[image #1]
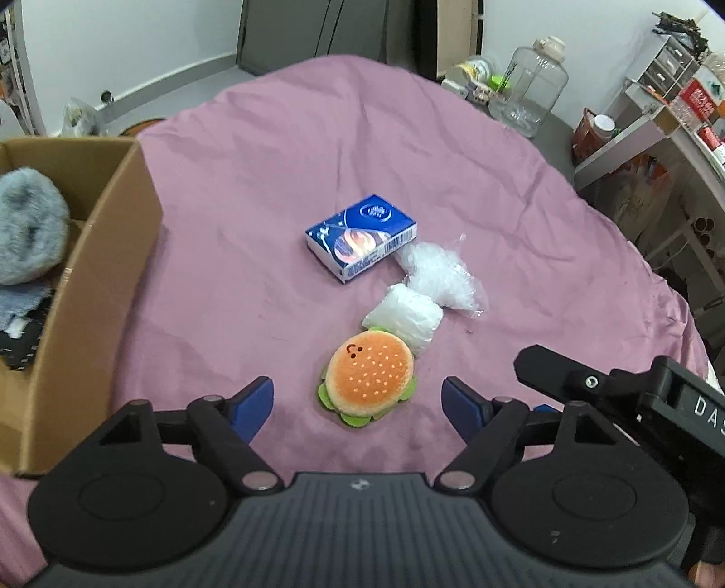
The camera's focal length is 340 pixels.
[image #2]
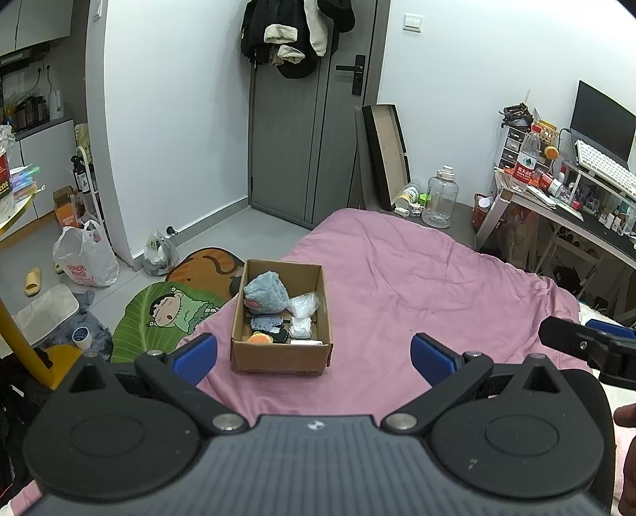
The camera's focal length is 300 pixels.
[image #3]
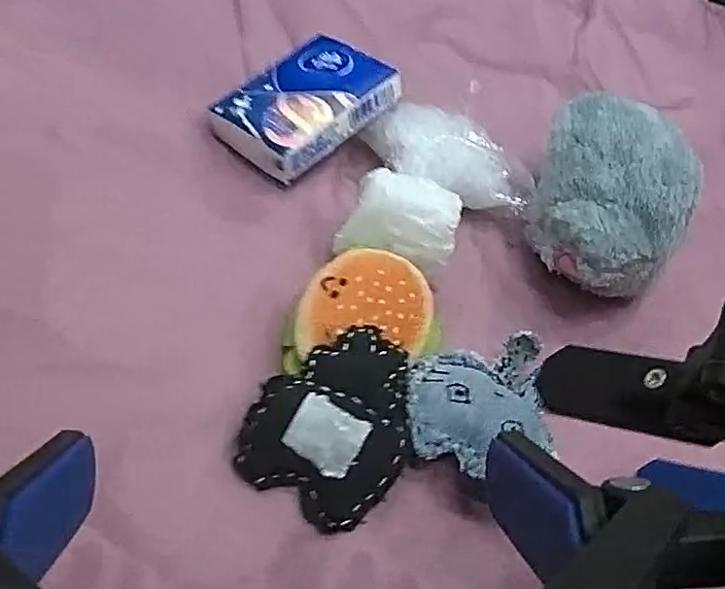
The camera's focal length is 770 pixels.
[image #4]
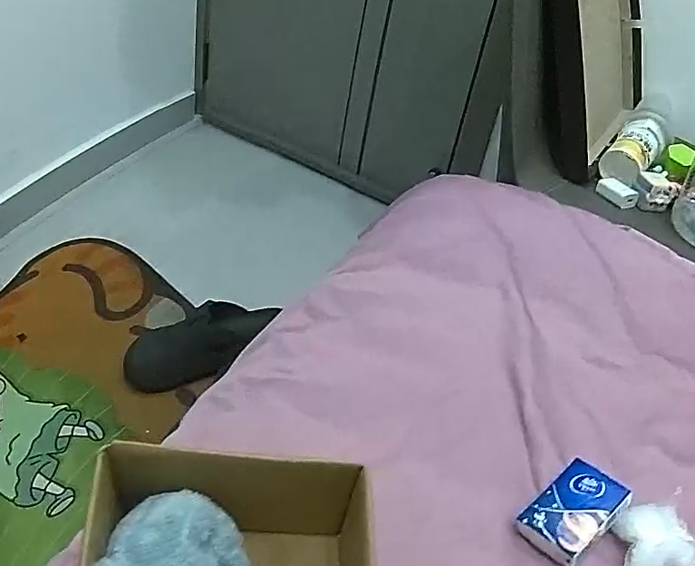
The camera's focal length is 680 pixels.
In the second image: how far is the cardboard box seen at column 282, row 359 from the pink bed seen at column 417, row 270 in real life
Around 451mm.
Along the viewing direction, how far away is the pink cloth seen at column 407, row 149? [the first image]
It's roughly 345mm from the lens.
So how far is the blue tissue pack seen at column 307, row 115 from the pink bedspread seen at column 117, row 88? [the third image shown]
Roughly 93mm.
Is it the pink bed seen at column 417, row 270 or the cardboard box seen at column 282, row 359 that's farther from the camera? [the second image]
Probably the pink bed.
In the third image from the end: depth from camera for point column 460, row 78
Its depth is about 957mm.
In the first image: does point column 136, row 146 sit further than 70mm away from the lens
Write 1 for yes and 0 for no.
1
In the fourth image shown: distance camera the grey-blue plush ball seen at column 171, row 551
Its depth is about 306mm.
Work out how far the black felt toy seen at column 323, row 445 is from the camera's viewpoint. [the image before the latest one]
Approximately 246mm.
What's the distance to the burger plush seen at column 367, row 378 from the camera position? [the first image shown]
I'd estimate 194mm.
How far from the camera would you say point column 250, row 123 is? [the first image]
I'd say 312mm.
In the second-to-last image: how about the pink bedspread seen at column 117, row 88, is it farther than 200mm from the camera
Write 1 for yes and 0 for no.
1
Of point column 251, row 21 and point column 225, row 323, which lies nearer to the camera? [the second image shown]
It looks like point column 225, row 323 is nearer.
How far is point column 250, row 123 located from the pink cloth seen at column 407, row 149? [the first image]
About 175mm apart.
